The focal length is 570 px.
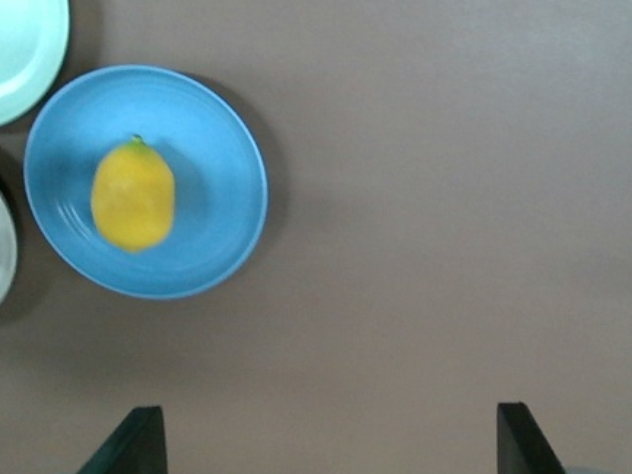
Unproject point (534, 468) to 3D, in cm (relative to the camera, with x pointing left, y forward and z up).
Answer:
(-4.6, 11.6, -4.8)

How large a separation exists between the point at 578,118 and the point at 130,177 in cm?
36.3

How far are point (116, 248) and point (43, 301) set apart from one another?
9.8 cm

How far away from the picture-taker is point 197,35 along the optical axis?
45.4cm

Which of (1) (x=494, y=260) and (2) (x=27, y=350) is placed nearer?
(1) (x=494, y=260)

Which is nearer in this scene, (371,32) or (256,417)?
(371,32)

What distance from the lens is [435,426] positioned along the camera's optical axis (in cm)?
55.9

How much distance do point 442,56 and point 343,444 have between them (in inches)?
15.10

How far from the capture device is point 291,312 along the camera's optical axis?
0.530 m

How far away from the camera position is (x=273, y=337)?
0.540 meters

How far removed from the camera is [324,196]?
49.1 centimetres

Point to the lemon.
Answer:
(135,194)

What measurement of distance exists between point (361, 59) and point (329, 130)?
0.064m

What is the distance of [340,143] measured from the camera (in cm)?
47.4

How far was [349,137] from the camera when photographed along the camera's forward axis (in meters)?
0.472

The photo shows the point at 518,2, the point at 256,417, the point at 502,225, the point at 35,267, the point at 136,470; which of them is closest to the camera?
the point at 136,470

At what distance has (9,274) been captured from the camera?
0.519m

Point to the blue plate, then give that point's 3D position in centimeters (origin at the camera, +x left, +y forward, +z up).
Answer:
(213, 139), at (8.3, 47.1, 8.1)

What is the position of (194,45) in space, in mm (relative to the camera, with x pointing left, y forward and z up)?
(97, 457, 154)
